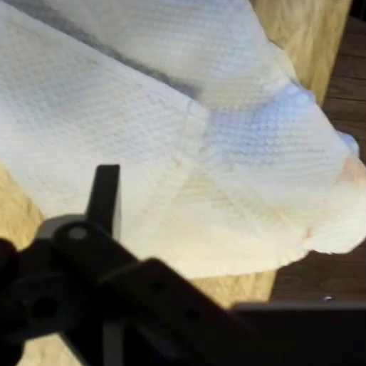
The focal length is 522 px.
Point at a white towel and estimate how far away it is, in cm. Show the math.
Position in the image: (92, 97)
Edge pixels: (17, 181), (264, 29)
Apparent size = √((264 - 17)² + (181 - 29)²) = 290 px
Actual size ≈ 15.7 cm
Distance = focal length × actual size / apparent size = 522 × 15.7 / 290 = 28.3 cm
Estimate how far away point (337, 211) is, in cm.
32.2
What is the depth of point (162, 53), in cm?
28.3
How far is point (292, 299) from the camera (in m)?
1.570
